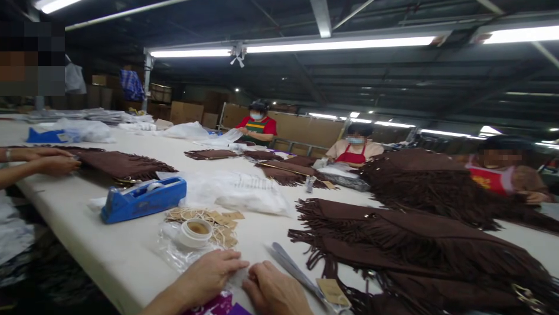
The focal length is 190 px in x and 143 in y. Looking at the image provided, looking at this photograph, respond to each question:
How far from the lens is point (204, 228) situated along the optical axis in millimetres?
441

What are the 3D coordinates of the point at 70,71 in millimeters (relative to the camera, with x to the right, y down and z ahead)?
(-1732, -964, 1145)

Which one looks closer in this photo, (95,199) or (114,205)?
(114,205)

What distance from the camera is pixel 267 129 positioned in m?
1.96

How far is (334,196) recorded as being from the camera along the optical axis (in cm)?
95.8

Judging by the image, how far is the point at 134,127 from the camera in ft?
4.84

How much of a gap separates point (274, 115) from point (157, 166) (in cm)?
308.4

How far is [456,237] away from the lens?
1.942ft

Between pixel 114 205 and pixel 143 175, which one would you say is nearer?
pixel 114 205

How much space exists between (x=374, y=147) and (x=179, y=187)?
1941 mm

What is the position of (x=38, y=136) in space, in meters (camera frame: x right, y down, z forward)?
(-1.279, -0.143, 0.714)

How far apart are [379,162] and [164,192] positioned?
117.7 centimetres

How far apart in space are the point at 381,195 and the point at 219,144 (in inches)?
46.91

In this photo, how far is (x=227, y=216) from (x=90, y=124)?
1201 mm

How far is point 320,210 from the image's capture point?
72.5 cm

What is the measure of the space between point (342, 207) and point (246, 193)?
35.3 cm

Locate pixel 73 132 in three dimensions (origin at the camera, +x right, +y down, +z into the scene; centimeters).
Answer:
(-115.1, -18.4, 79.7)

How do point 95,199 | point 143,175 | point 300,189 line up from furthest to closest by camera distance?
point 300,189, point 143,175, point 95,199

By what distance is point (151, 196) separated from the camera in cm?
45.7

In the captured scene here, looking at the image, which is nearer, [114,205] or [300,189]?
[114,205]

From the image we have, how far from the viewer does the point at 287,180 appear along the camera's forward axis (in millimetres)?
1003

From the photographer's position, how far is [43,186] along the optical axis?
0.43 metres

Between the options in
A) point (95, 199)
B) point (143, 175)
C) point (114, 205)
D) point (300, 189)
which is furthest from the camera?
point (300, 189)
